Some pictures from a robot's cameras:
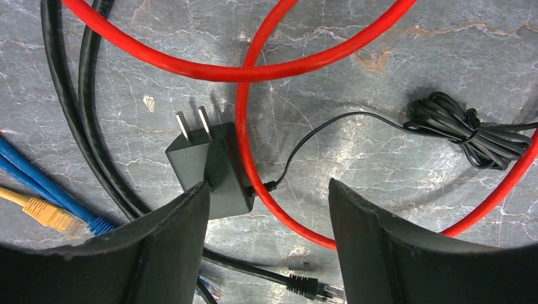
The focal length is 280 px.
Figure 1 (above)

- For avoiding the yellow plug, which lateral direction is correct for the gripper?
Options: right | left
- right
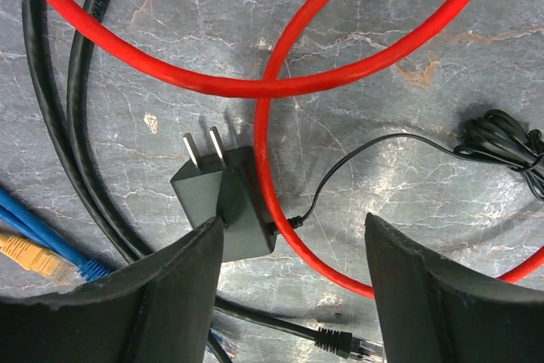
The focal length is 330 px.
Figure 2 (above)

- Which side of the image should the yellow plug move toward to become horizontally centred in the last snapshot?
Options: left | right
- right
